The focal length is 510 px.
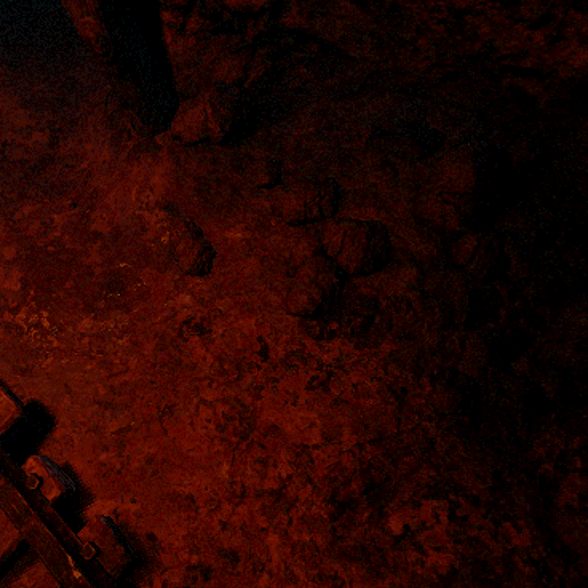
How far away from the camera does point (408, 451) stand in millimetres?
1911

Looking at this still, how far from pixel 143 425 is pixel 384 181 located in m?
1.55

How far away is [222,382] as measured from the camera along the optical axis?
2185mm

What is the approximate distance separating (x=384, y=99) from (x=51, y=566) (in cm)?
253

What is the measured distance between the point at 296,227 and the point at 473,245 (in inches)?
30.9

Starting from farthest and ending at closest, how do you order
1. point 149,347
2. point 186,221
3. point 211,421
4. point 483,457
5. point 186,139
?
point 186,139 → point 186,221 → point 149,347 → point 211,421 → point 483,457

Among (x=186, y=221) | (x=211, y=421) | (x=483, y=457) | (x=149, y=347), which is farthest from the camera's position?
(x=186, y=221)

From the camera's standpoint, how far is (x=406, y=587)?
5.24 feet

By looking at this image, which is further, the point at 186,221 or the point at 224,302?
the point at 186,221

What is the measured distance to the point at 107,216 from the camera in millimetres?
2791

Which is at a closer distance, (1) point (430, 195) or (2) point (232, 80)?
(1) point (430, 195)

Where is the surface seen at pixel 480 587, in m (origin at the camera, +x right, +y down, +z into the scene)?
(0.59, 0.93, 1.60)

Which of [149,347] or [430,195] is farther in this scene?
[149,347]

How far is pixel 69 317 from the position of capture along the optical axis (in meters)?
2.53

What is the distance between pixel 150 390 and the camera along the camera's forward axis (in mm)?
2246

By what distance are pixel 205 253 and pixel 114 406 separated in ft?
2.81

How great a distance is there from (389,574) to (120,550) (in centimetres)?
95

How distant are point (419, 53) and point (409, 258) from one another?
35.3 inches

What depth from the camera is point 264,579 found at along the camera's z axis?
168 centimetres

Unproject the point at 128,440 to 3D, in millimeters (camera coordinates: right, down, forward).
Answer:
(-734, 648, 2134)

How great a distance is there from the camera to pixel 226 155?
2.82m

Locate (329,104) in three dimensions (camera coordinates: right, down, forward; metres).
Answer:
(0.17, -0.99, 2.93)

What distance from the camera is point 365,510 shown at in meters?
1.78
